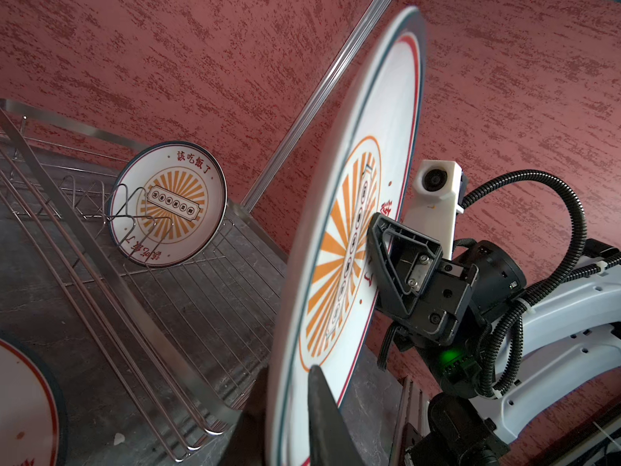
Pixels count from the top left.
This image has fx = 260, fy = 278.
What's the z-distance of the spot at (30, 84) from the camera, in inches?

15.1 in, roughly.

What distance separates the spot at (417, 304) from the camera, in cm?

Depth: 21.2 cm.

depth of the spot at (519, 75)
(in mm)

Depth: 698 mm.

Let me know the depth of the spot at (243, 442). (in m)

That's 0.062 m.

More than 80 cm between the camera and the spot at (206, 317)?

no

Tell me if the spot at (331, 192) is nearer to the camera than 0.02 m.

no

